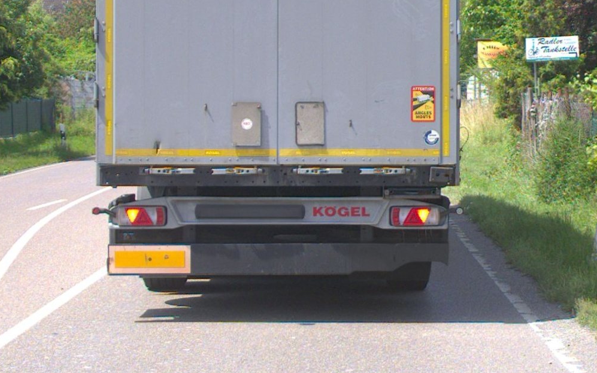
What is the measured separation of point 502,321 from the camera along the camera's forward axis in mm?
14742

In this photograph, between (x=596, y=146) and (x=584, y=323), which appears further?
(x=596, y=146)

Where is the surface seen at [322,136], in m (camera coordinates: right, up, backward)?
(0.17, 0.34, -14.17)

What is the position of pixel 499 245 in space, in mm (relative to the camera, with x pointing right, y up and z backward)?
(2203, -646, -22502)

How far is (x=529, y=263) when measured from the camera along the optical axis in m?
19.6

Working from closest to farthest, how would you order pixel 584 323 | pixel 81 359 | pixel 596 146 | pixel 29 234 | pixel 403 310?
pixel 81 359, pixel 584 323, pixel 403 310, pixel 29 234, pixel 596 146

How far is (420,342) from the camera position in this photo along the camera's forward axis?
44.5 ft

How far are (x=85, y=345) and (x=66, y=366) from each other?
3.16ft

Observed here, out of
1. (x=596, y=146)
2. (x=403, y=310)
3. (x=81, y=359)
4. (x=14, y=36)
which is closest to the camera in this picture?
(x=81, y=359)

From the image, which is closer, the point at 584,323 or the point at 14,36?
the point at 584,323

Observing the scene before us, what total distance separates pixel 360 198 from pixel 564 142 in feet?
61.8

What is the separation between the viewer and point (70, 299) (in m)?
16.3

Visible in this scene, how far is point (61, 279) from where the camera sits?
18.2 meters

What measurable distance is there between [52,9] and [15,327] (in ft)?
148

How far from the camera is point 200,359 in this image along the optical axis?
1253cm

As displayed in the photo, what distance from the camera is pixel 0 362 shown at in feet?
40.8

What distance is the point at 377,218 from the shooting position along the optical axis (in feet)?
46.7

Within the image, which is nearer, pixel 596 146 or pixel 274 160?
pixel 274 160

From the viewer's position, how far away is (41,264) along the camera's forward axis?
774 inches

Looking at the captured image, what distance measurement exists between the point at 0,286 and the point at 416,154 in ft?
16.1

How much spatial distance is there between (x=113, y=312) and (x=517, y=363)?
13.0 feet

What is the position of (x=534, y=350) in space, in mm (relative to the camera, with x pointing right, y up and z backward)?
(1500, -1036, -13014)

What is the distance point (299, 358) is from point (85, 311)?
2.57 m
